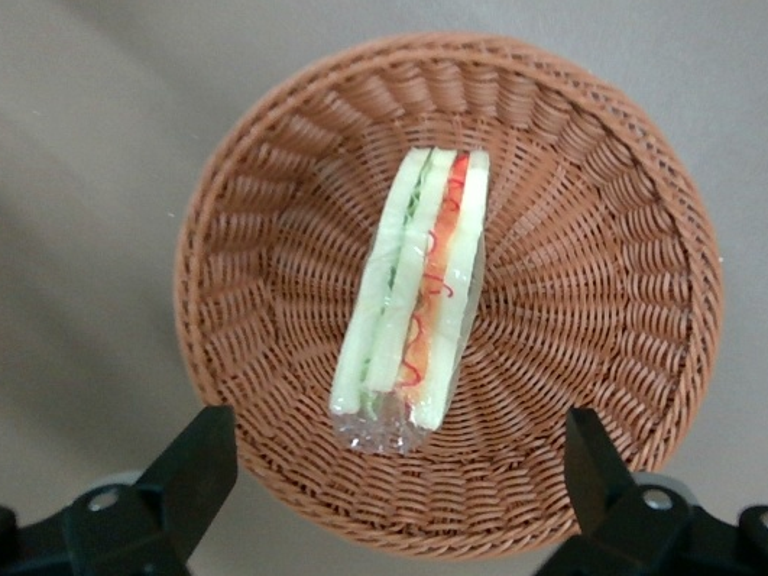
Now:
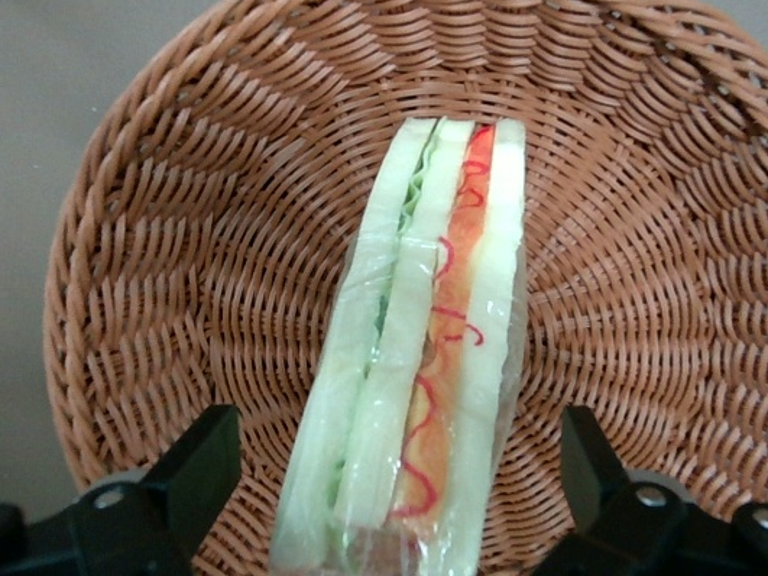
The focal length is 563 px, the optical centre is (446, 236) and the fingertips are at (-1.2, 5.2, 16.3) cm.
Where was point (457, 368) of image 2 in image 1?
[436, 309]
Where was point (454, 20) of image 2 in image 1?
[443, 85]
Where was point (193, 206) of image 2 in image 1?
[266, 205]
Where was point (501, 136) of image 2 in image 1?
[472, 163]
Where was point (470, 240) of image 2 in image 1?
[448, 233]
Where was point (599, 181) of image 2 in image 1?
[544, 191]
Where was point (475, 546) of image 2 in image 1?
[442, 406]
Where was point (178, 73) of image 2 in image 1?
[263, 122]
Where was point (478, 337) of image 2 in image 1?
[449, 292]
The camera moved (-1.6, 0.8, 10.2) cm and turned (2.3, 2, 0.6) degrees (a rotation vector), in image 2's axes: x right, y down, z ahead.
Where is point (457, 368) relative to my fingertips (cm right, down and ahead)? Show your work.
Match in image 1: (436, 309)
Lens distortion: small
Corrected for the turn = (436, 309) rotated by (-2.3, -2, -0.6) degrees = (417, 332)
Parallax in x = 417 − 457 = -40 px
Pixels from centre = 417 − 446 = -29 px
Depth = (focal length × move right − pixels from centre × move ahead) ÷ parallax = (563 × (-1.6) − (-29) × 10.2) ÷ (-40) = (-900.8 − (-295.8)) ÷ (-40) = -605 ÷ (-40) = 15.1 cm
Right of the camera = (x − centre x) × depth ÷ focal length = (457 − 446) × 15.1 ÷ 563 = 0.3 cm
Down from the camera = (y − centre y) × depth ÷ focal length = (368 − 236) × 15.1 ÷ 563 = 3.5 cm
From the fingertips = (right, down, depth) − fingertips = (0.3, 3.5, 15.1) − (-1.2, 5.2, 16.3) = (1.5, -1.7, -1.2) cm
Between the fingers? no
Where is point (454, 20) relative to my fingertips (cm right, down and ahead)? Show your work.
Match in image 1: (443, 85)
Lens distortion: small
Corrected for the turn = (443, 85) rotated by (-2.3, -2, -0.6) degrees = (422, 109)
Parallax in y = 109 − 20 = 89 px
Pixels from centre = 109 − 236 = -127 px
Depth = (focal length × move down − pixels from centre × move ahead) ÷ parallax = (563 × 0.8 − (-127) × 10.2) ÷ 89 = (450.4 − (-1295.4)) ÷ 89 = 1745.8 ÷ 89 = 19.6 cm
Right of the camera = (x − centre x) × depth ÷ focal length = (454 − 446) × 19.6 ÷ 563 = 0.3 cm
Down from the camera = (y − centre y) × depth ÷ focal length = (20 − 236) × 19.6 ÷ 563 = -7.5 cm
From the fingertips = (right, down, depth) − fingertips = (0.3, -7.5, 19.6) − (-1.2, 5.2, 16.3) = (1.5, -12.7, 3.3) cm
Between the fingers? no
